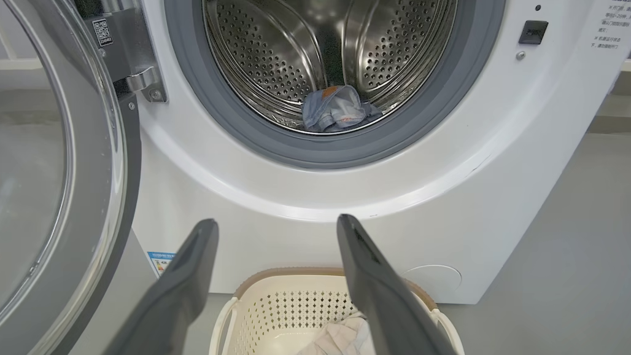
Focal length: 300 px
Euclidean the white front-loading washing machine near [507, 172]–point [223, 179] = 36.8cm
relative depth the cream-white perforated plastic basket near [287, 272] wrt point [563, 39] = 15.5cm
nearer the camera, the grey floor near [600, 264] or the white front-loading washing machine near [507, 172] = the white front-loading washing machine
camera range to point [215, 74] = 35.1cm
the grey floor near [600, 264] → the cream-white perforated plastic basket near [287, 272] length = 66.8cm
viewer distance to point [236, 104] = 37.4cm
